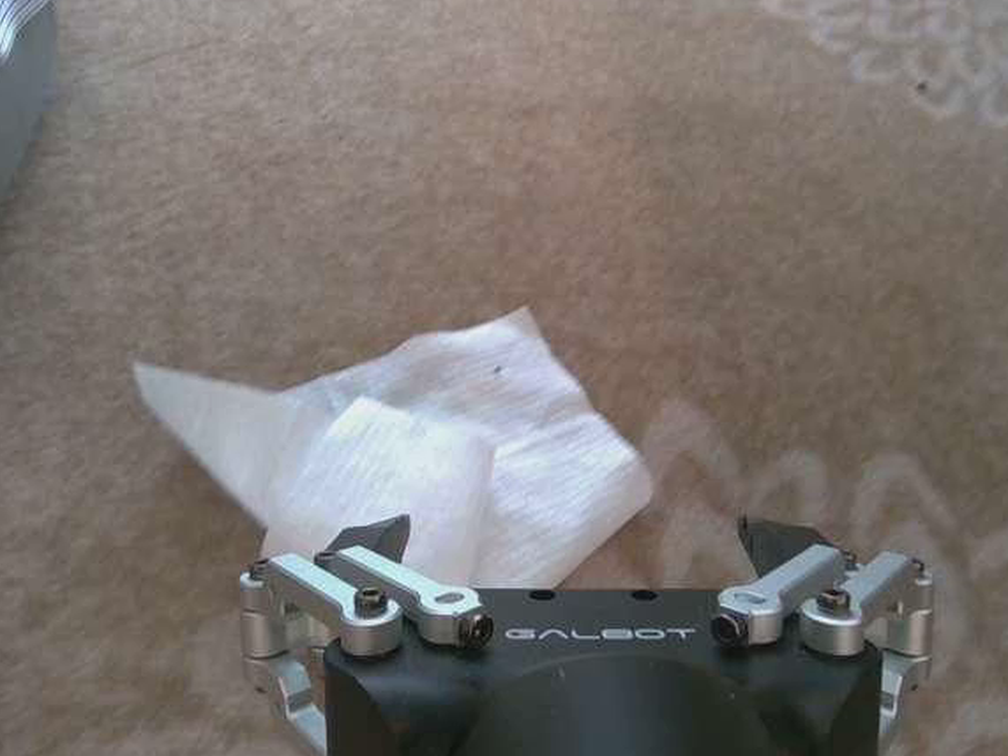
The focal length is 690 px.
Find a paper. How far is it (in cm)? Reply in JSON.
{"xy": [466, 431], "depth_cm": 26.6}
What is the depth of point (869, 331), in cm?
35.1
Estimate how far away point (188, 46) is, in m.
0.409
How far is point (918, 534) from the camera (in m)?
0.286
